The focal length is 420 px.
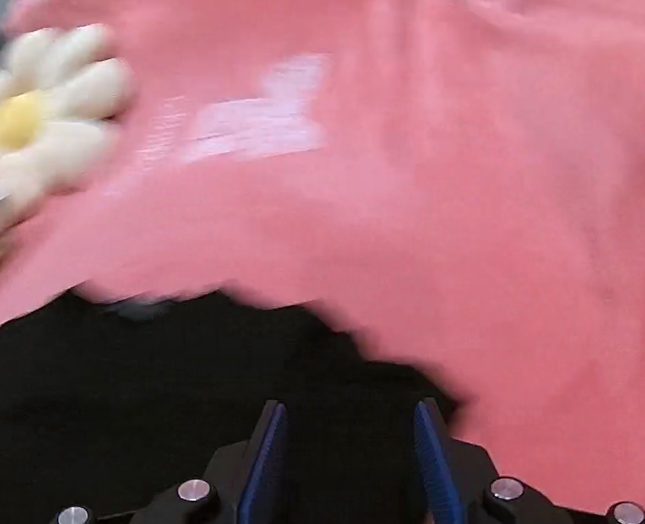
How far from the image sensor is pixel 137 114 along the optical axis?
0.699m

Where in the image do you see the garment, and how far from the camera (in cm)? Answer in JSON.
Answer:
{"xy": [131, 403], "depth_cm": 20.1}

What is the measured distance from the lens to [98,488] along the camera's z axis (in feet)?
0.538

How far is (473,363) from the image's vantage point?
0.211 m

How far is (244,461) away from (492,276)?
8.75 inches

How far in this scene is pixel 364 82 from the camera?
543 mm

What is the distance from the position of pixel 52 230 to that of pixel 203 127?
0.900 ft

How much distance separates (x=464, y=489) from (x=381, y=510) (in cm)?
8.4

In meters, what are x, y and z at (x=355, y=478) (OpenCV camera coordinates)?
(0.012, 0.087, 0.153)

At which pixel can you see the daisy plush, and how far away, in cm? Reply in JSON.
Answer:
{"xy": [22, 117], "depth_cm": 64.3}

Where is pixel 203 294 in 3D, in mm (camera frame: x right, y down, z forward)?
(-76, 19, 259)

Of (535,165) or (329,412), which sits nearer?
(329,412)

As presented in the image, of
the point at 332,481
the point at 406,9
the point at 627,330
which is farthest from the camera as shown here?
the point at 406,9

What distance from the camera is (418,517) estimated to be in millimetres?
138

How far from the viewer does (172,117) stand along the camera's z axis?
0.663 m

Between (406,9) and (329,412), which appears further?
(406,9)

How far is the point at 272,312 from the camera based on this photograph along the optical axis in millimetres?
230

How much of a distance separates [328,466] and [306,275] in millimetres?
143

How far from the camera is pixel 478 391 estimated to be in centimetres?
19.7
